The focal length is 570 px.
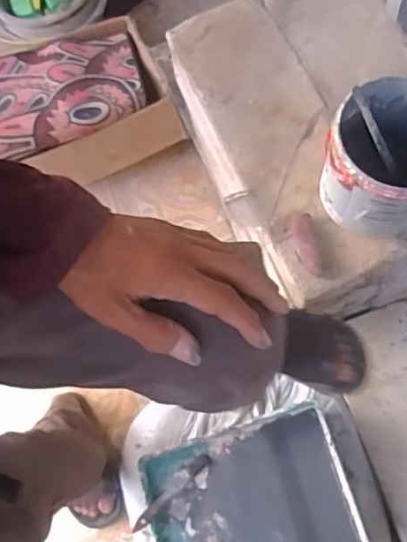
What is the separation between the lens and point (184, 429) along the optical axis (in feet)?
3.763

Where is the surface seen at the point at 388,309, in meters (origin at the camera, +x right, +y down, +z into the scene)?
(0.386, 0.079, 1.186)

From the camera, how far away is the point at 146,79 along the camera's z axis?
130.7 centimetres

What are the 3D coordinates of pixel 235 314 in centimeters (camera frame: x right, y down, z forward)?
(2.1, 2.8, 37.5)

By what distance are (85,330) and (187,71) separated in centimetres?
81.0

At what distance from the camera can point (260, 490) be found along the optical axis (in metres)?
1.089

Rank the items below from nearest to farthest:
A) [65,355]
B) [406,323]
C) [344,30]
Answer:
[65,355] → [344,30] → [406,323]

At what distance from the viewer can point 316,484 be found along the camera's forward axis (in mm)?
1070

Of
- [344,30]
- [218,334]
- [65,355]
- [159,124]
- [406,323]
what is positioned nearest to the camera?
[218,334]

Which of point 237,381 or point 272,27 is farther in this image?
point 272,27

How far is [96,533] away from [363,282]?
2.440ft

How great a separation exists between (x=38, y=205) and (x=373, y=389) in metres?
0.933

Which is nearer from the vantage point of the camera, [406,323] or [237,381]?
[237,381]

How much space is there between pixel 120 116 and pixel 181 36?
235 mm

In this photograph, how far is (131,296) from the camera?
14.10 inches

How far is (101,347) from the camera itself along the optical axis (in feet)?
1.292

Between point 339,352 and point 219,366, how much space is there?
0.508m

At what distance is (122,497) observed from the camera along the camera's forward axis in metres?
1.197

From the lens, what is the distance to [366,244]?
3.025 ft

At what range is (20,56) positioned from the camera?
1334 millimetres

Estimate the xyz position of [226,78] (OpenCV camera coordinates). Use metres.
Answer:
(0.043, -0.362, 1.047)

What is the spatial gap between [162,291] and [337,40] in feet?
2.880

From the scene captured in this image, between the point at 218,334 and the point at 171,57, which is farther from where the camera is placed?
the point at 171,57
